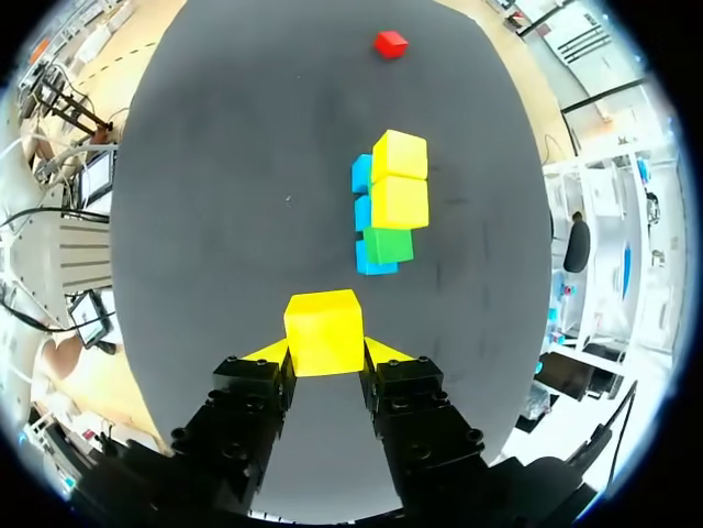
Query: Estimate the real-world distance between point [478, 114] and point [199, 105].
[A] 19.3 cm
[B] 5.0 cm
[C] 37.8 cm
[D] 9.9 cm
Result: [C]
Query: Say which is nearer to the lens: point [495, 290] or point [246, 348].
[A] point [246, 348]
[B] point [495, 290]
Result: [A]
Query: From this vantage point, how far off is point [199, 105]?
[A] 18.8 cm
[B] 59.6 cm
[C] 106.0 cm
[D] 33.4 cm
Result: [A]
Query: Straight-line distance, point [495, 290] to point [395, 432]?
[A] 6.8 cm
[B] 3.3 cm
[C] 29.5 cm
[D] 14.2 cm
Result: [C]
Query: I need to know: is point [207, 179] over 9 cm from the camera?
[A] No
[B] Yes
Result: [B]
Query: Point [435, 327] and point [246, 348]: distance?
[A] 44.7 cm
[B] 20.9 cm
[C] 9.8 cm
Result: [B]
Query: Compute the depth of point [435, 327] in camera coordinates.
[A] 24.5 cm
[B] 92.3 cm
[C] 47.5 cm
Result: [A]
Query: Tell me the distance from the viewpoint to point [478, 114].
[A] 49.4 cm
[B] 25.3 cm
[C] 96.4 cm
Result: [B]
